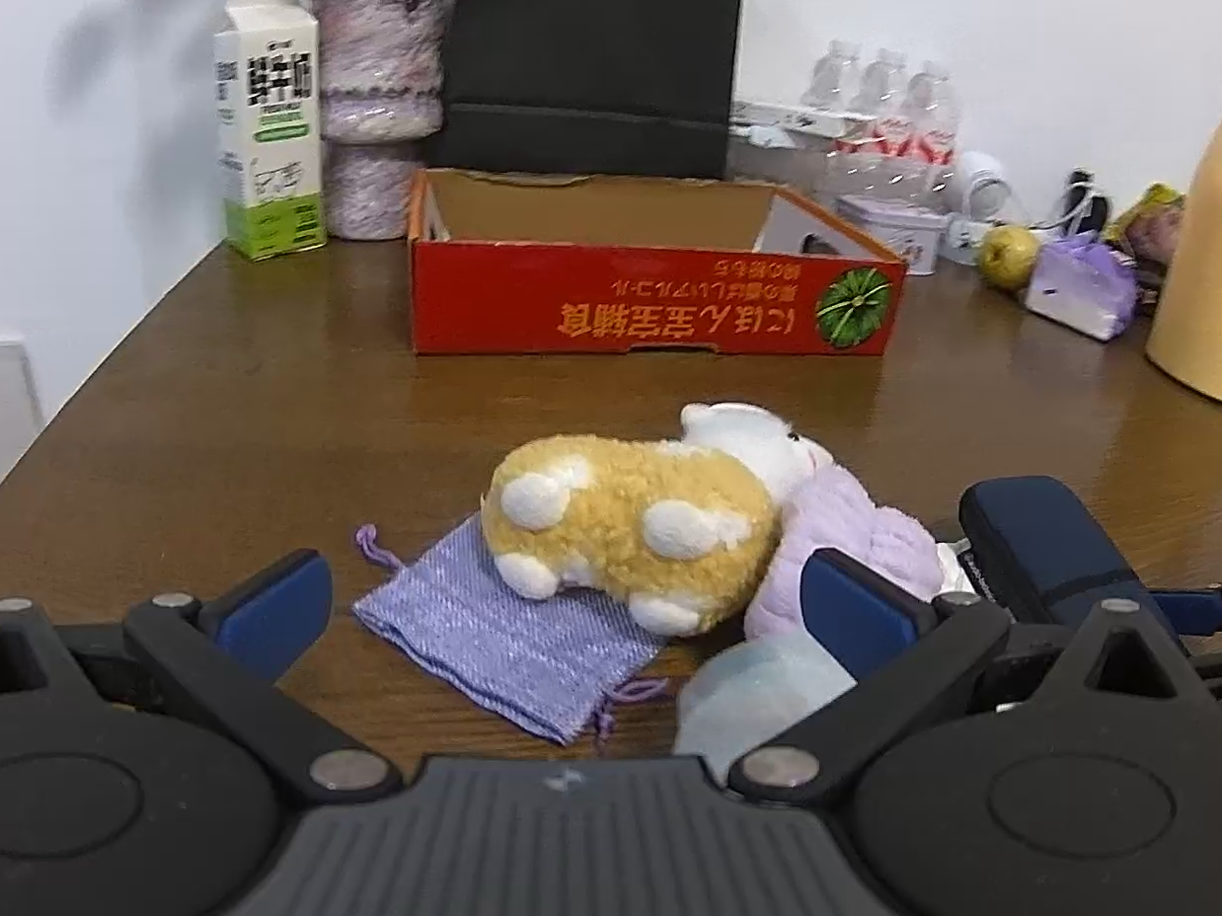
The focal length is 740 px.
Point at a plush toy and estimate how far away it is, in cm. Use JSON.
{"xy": [671, 528], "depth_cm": 21.7}
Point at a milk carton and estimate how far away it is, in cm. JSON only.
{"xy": [266, 56], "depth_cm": 52.6}
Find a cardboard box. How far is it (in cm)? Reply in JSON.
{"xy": [518, 261], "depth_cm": 41.9}
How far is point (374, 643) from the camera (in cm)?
23.4
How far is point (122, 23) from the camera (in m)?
0.625
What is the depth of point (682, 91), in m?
0.621
